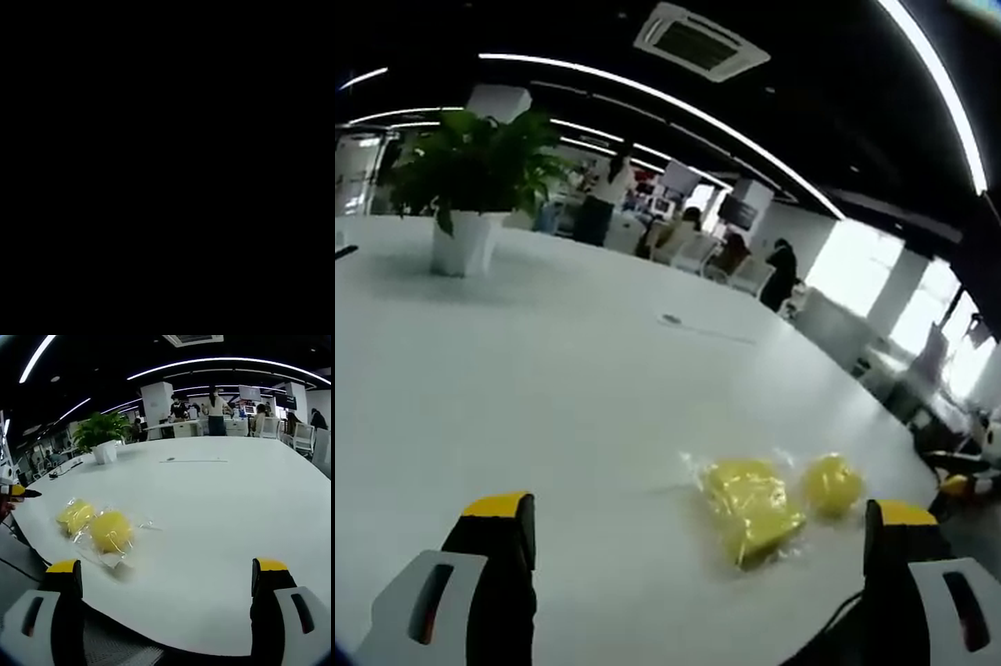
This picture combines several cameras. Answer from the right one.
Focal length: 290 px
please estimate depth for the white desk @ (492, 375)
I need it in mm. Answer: 281 millimetres
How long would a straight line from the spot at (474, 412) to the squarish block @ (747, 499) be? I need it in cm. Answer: 25.8 centimetres
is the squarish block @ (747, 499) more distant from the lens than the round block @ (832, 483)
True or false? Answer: False
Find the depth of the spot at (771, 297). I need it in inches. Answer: 137.8 inches
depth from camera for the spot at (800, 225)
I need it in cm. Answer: 574.1 centimetres
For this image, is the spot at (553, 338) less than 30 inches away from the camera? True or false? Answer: True
